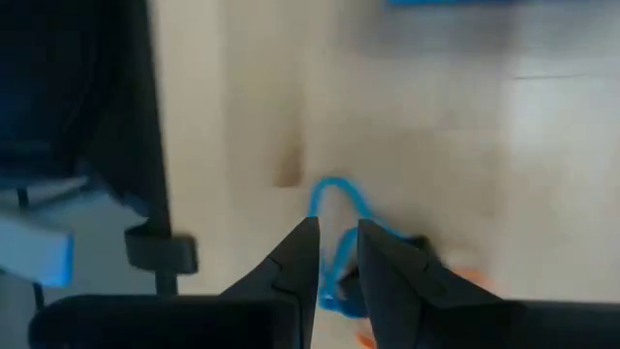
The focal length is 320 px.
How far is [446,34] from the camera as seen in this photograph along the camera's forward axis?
0.135 m

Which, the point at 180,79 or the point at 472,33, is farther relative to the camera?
the point at 180,79

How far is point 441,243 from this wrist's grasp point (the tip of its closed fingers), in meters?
0.068

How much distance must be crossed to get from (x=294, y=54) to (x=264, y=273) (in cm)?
12.3

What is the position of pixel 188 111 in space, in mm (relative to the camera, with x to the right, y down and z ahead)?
(-73, -37, 185)

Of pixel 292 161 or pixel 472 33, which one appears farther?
pixel 292 161

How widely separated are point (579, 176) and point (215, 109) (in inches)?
6.95

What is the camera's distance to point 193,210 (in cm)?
19.6

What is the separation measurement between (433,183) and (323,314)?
0.315 ft

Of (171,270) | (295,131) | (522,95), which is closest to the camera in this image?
(522,95)

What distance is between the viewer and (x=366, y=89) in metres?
0.150

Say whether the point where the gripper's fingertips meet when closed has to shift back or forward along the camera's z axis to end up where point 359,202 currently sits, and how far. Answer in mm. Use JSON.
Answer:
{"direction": "forward", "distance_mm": 51}

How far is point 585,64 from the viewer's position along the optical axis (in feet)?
0.399

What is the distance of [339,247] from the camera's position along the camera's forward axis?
16.8 cm

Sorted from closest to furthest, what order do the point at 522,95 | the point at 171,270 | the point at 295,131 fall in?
the point at 522,95 → the point at 295,131 → the point at 171,270

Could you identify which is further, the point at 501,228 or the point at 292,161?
the point at 292,161

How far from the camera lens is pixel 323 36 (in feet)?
0.499

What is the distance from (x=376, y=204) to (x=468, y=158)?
4.7 cm

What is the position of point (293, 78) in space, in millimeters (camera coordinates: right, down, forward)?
(-10, -49, 161)

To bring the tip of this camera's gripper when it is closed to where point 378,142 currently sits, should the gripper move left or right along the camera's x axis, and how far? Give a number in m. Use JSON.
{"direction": "right", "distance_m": 0.021}

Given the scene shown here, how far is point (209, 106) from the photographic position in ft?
0.589

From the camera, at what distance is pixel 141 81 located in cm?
19.2

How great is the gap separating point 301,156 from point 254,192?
36 millimetres

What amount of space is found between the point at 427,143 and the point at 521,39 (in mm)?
55

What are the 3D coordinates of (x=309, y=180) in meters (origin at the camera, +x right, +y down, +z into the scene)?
(-0.001, 0.003, 0.167)

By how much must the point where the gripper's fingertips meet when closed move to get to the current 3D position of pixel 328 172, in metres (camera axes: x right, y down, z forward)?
(-0.002, -0.020, 0.054)

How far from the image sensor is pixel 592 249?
0.131 meters
